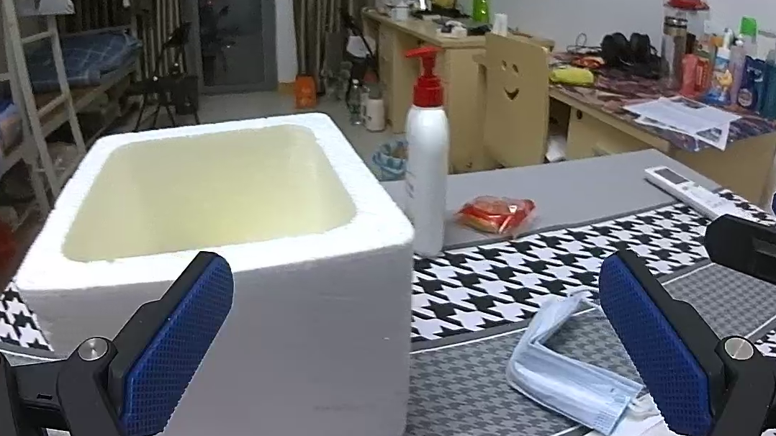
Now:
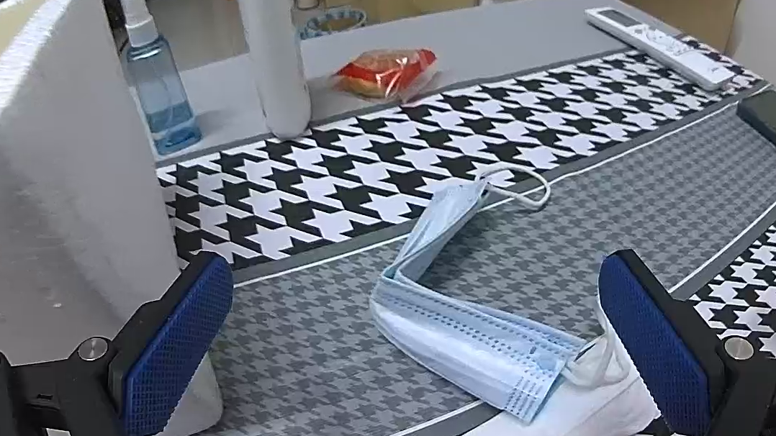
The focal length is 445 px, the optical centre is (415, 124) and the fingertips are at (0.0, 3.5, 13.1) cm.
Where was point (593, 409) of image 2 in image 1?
[645, 428]
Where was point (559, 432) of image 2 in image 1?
out of view
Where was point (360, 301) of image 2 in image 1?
[495, 368]
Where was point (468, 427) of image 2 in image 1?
out of view
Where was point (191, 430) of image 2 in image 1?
out of view
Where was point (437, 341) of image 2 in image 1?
[555, 385]
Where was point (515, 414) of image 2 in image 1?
[599, 429]
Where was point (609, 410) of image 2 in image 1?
[655, 429]
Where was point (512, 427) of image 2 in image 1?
out of view
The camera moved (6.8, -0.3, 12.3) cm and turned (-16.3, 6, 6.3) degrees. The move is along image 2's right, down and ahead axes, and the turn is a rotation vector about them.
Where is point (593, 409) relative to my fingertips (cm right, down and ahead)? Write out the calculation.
Match in image 1: (645, 428)
Lens distortion: too large to triangulate
Depth by eye ~ 14.3 cm
Right of the camera ~ 7.2 cm
Down from the camera ~ 11.6 cm
From the fingertips = (right, down, depth) - fingertips = (7.2, 11.6, 14.3) - (0.0, 3.5, 13.1) = (7.2, 8.1, 1.2) cm
Between the fingers? no
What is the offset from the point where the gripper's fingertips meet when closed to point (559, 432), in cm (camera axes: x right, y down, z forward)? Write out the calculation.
Match in image 1: out of view, so can't triangulate
Depth by eye ~ 13.7 cm
Right of the camera ~ 5.7 cm
Down from the camera ~ 12.1 cm
From the fingertips = (right, down, depth) - fingertips = (5.7, 12.1, 13.7) - (0.0, 3.5, 13.1) = (5.7, 8.6, 0.6) cm
Between the fingers? no
